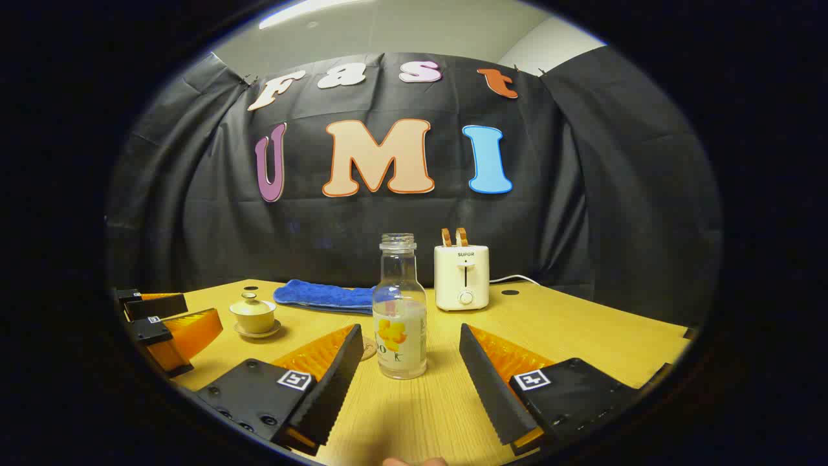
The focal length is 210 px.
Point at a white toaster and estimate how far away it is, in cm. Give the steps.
Position in the image: (461, 276)
Edges: (434, 277), (489, 277)
Span in the image = 489 - 434 = 55 px
Real span ≈ 13.4 cm
Depth = focal length × real span / span in the image = 210 × 13.4 / 55 = 51.2 cm
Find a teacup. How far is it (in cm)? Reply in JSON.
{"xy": [254, 316], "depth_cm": 24.7}
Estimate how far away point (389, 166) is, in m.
0.678
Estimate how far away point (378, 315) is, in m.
0.212
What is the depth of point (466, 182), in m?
0.693
